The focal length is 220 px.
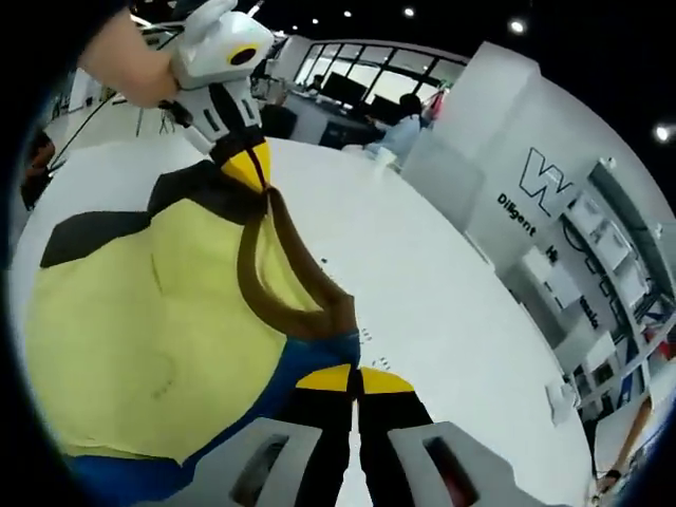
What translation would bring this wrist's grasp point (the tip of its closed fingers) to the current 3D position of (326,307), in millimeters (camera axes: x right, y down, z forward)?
(-26, -28, 12)

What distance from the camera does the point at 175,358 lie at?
119 mm

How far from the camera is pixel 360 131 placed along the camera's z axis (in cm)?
191.5

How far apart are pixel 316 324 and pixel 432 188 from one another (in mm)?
983

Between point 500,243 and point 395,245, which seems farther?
point 500,243

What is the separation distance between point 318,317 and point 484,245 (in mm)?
2367

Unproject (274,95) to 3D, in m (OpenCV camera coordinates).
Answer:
(-1.480, -3.254, 3.210)

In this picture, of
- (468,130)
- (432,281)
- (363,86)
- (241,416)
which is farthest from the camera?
(363,86)

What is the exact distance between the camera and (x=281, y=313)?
0.151 metres

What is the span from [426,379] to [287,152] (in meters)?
0.590

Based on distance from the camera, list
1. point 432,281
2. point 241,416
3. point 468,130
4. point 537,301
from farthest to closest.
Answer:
1. point 468,130
2. point 537,301
3. point 432,281
4. point 241,416

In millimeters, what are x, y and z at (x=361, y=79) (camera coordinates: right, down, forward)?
(208, -3599, 3255)

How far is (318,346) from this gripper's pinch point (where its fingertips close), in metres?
0.033

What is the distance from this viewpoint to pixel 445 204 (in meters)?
0.982

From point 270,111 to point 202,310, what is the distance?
2709mm

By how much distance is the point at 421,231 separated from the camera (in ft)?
1.762

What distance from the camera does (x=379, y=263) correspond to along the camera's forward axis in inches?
14.26

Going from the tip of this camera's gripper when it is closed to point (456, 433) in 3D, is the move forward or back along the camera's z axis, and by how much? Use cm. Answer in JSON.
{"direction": "back", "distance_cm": 7.9}

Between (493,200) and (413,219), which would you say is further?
(493,200)

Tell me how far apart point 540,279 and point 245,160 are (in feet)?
6.052

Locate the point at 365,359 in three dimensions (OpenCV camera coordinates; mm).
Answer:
(16, 103, 227)

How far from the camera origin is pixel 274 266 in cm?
17.6

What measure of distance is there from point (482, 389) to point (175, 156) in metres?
0.701

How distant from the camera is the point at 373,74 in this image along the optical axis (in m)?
3.061

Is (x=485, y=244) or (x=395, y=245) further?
(x=485, y=244)

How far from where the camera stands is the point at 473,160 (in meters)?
1.801

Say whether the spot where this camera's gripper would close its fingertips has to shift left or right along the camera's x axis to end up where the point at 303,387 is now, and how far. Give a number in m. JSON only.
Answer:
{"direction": "left", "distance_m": 0.031}
